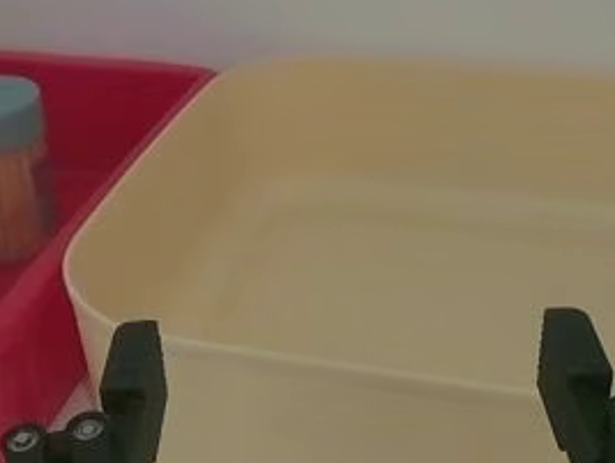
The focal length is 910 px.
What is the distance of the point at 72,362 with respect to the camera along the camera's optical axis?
1.198 feet

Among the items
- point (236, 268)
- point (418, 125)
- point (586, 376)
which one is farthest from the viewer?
point (418, 125)

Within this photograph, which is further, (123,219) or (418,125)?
(418,125)

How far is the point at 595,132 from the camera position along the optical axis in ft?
1.543

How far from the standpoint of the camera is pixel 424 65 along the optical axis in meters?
0.475

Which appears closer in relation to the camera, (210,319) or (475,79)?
(210,319)

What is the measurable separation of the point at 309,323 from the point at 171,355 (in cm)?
14.3

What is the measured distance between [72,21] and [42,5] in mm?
20

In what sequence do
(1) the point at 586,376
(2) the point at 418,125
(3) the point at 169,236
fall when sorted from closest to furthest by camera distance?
(1) the point at 586,376 → (3) the point at 169,236 → (2) the point at 418,125

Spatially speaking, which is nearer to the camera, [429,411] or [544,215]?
[429,411]

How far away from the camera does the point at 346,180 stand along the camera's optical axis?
0.509 meters

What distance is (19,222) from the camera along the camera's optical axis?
1.447ft

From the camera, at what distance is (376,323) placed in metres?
0.415

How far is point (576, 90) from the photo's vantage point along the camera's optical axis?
1.518 ft

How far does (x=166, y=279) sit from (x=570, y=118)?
0.730 feet

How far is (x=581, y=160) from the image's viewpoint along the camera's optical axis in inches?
18.82

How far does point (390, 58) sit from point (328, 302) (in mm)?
147

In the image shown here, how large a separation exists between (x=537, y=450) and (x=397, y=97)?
257 millimetres

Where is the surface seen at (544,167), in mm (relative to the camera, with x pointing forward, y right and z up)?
(484, 127, 35)

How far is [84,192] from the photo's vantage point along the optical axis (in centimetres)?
50.9

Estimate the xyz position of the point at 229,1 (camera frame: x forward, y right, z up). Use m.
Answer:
(0.497, -0.044, 0.129)

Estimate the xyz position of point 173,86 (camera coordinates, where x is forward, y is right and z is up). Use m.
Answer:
(0.492, -0.073, 0.080)

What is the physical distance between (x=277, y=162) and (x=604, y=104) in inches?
6.97
